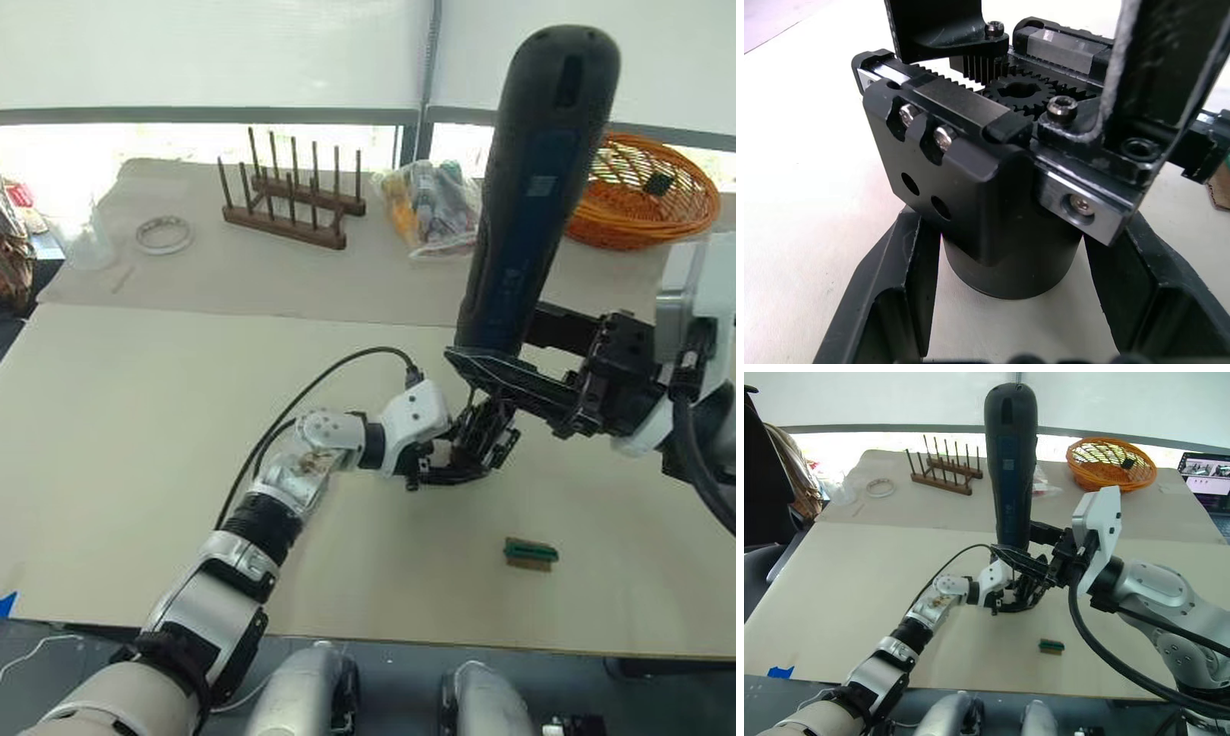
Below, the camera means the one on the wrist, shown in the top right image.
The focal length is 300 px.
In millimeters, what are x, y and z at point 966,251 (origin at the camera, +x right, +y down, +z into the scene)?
(-4, 15, 63)

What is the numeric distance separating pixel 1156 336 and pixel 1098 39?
0.218 feet

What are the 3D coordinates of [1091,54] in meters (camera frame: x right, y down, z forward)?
(0.024, -0.029, 0.066)

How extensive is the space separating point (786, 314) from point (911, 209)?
5.7 cm

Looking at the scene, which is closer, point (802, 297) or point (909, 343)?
point (909, 343)

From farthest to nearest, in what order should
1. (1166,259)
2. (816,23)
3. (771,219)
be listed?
(816,23), (771,219), (1166,259)

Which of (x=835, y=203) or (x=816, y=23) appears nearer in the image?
(x=835, y=203)

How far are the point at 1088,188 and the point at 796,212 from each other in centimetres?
11.4

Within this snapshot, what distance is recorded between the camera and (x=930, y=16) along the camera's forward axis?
0.220 feet

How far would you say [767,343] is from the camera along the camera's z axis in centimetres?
8.4

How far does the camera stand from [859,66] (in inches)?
2.85

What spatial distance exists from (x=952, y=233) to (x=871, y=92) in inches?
1.35

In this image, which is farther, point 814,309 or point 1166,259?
point 814,309

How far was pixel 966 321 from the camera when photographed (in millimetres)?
89

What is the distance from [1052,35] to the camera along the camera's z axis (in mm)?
72

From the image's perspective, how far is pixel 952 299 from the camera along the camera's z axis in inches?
3.69

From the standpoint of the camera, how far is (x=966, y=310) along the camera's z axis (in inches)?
3.61

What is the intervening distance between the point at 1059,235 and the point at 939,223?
28mm

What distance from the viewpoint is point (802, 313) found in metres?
0.090

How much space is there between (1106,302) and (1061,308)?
0.021m

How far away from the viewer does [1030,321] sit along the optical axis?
0.089m

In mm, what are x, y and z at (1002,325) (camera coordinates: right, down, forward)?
(5, 43, 89)

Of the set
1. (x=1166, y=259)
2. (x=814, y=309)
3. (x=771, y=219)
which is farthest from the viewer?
(x=771, y=219)
